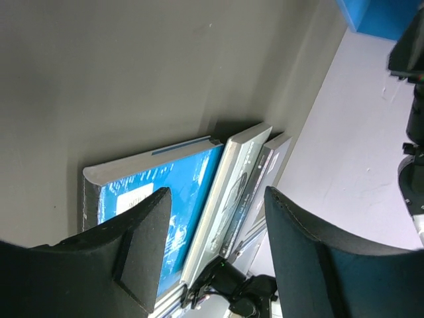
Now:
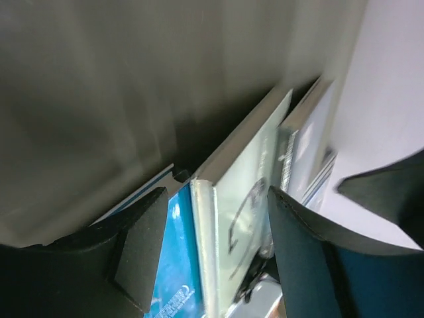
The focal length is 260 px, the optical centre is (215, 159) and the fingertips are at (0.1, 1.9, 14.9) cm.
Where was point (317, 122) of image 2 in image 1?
[280, 156]
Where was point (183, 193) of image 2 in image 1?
[215, 150]
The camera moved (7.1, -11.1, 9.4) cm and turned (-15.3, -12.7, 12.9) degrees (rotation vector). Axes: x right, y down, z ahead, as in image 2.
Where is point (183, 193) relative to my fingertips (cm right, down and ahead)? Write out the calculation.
Same point in image 1: (215, 150)
Lens distortion: small
Without the rotation = (215, 150) rotated by (15.3, 12.7, -12.9) degrees = (264, 71)
Shift in y = 71 - 193 = -122 px
Pixels from centre = 71 - 159 = -88 px
Depth = (focal length · move down - pixels from centre · move ahead) / shift = (260 · (-11.1) - (-88) · 9.4) / (-122) = (-2886 - (-827.2)) / (-122) = -2058.8 / (-122) = 16.9 cm
Right of the camera = (x - centre x) · depth / focal length = (183 - 215) · 16.9 / 260 = -2.1 cm
Down from the camera = (y - centre y) · depth / focal length = (193 - 159) · 16.9 / 260 = 2.2 cm
From the fingertips = (right, down, depth) - fingertips = (-2.1, 2.2, 16.9) - (0.1, 1.9, 14.9) = (-2.2, 0.3, 2.0) cm
Between the fingers? maybe
